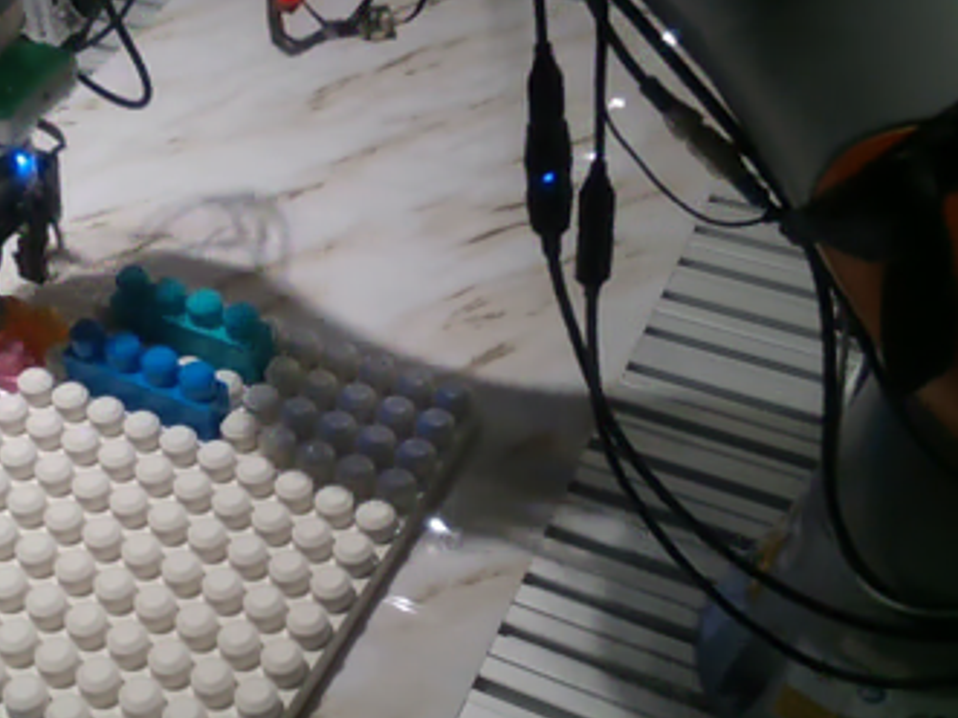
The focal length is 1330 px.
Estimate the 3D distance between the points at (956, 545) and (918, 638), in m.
0.051
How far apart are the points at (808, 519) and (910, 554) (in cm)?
6.0
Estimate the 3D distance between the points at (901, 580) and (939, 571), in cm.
1.7
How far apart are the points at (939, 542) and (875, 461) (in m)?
0.051
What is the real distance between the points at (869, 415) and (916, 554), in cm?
7.6
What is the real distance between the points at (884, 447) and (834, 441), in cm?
3.1
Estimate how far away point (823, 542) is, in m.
0.687
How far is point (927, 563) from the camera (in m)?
0.646
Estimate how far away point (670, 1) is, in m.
0.527
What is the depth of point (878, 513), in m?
0.663
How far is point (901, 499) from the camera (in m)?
0.657
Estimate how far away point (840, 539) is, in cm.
67.6
